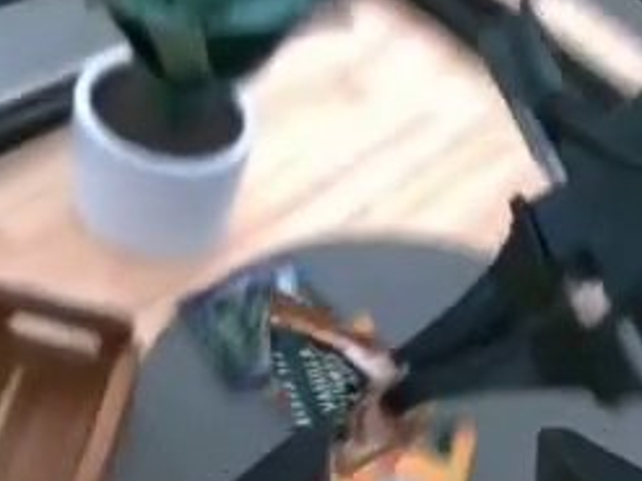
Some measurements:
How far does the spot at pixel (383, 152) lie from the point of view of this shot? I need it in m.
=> 0.602m
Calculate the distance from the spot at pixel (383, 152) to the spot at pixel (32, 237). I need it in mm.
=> 249mm
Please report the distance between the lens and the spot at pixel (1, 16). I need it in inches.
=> 74.0in
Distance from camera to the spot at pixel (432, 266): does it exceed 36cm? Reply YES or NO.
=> YES
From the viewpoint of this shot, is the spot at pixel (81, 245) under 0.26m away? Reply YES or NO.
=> NO
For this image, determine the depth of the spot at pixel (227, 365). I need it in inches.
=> 17.4in
